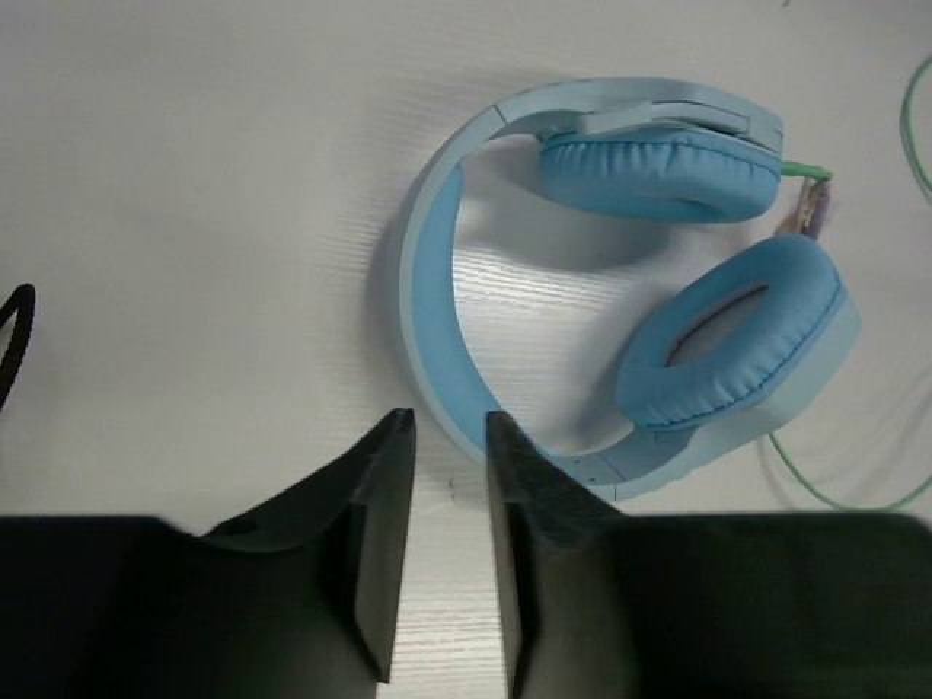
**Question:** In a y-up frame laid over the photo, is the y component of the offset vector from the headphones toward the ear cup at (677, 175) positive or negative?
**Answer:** positive

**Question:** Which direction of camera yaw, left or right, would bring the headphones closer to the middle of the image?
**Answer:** right

